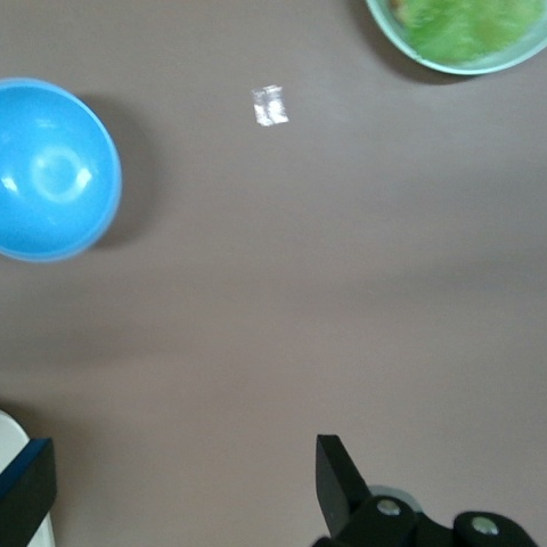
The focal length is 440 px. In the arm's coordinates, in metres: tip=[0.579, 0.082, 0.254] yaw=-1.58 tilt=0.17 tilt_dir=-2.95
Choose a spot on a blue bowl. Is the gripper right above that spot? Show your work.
Blue bowl: pixel (27, 158)
Where the gripper would land: (194, 274)
Offset right in the picture ≈ -0.139 m
Offset up in the picture ≈ 0.108 m
Picture right, in the arm's axes = (cos(yaw), sin(yaw)) = (cos(-1.58), sin(-1.58)) = (-0.009, -1.000)
Picture up, in the arm's axes = (-sin(yaw), cos(yaw)) = (1.000, -0.009)
Move = offset right × picture right + offset up × picture up = -0.139 × (-0.009, -1.000) + 0.108 × (1.000, -0.009) = (0.109, 0.138) m
Goal = tip + move = (0.579, 0.082) + (0.109, 0.138) = (0.688, 0.220) m
Length of the move = √(0.109² + 0.138²) = 0.176 m
Lined up (within 0.02 m)? 0.176 ≥ 0.02, so no
